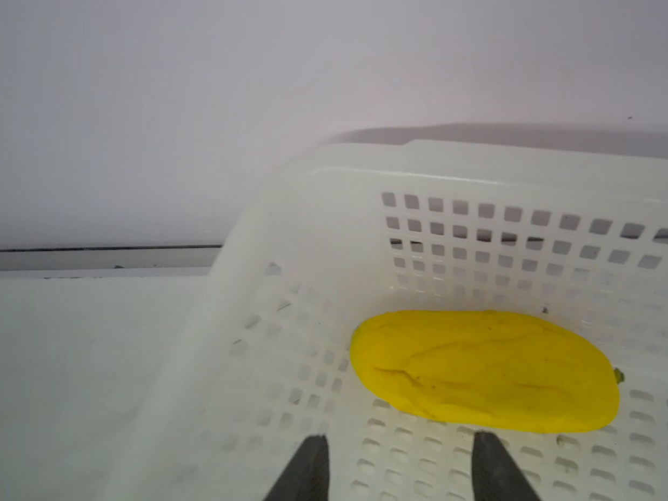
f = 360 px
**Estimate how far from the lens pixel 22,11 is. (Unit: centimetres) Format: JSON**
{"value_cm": 15.5}

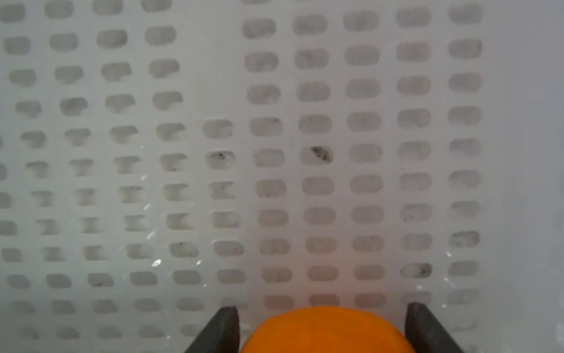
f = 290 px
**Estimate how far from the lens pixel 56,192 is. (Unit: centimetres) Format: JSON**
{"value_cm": 10.7}

